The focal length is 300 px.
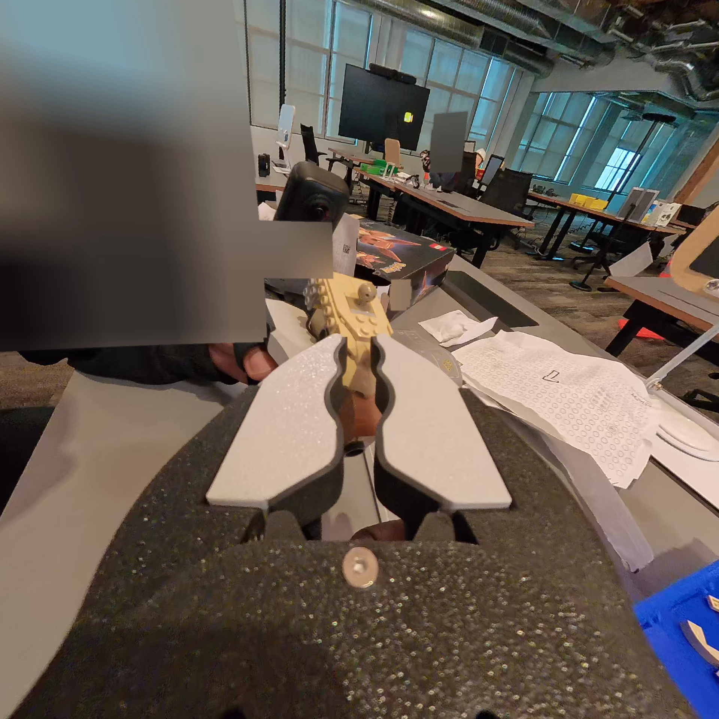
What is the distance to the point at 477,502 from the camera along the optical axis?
0.209 feet

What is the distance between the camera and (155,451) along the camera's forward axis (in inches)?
9.89

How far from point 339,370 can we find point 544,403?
1.052 ft

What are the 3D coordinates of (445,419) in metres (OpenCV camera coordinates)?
(0.024, 0.017, 0.084)

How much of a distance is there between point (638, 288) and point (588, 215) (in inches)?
128.42

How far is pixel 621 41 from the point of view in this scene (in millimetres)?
4448

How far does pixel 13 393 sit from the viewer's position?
1.22 m

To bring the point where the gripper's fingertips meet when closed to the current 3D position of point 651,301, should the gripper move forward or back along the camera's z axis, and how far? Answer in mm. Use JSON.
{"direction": "forward", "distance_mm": 1154}

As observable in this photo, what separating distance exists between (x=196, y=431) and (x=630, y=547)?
36.8 cm

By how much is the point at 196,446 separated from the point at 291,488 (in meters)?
0.03

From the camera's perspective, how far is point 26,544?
18.8 centimetres

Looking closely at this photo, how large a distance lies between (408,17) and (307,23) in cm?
164.8

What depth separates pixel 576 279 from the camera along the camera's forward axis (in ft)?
12.75

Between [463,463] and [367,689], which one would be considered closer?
[367,689]

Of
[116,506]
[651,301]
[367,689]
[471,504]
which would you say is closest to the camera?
[367,689]

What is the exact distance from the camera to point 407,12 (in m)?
4.70

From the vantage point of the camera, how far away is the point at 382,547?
5.2 cm

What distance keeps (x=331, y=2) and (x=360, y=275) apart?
7.21 m

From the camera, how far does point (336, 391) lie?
100 mm

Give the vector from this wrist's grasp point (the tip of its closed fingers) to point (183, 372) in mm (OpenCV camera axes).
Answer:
(-175, 23, 156)

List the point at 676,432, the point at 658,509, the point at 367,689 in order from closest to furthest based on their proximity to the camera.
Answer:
1. the point at 367,689
2. the point at 658,509
3. the point at 676,432

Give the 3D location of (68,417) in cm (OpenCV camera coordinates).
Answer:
(-25.2, 5.0, 26.2)

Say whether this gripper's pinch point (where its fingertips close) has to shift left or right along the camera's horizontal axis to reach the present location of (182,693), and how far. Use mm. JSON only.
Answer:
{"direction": "left", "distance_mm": 22}

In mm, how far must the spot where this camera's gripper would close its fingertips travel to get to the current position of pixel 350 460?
165

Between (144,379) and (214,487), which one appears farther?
(144,379)

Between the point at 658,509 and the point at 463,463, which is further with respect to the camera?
the point at 658,509

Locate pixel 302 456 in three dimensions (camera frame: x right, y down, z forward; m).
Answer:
(-0.014, 0.023, 0.073)
